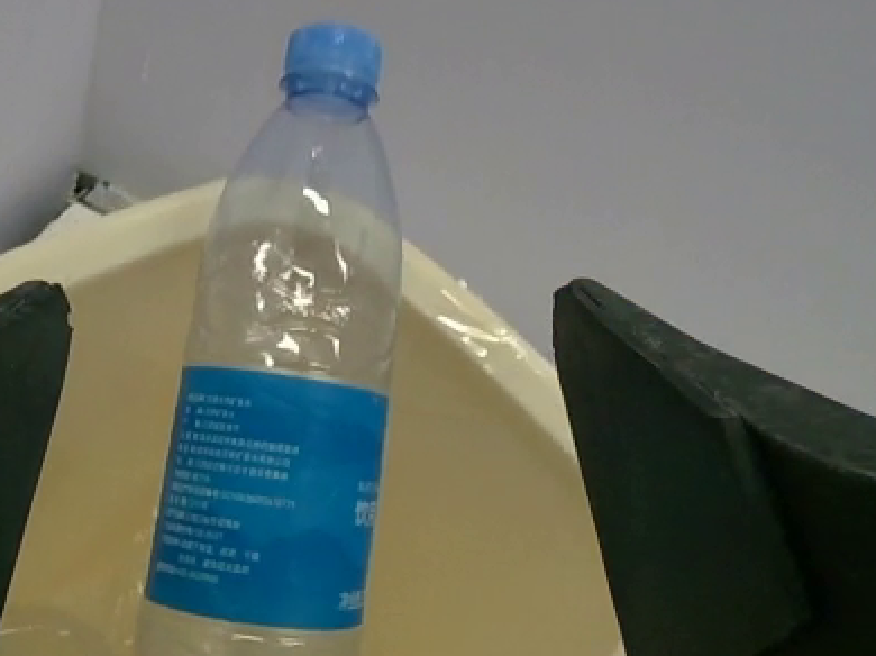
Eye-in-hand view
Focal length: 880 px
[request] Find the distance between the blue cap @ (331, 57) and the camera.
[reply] Approximately 0.281m.
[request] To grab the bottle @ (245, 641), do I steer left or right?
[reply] Left.
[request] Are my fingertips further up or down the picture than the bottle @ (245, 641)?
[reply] Up.
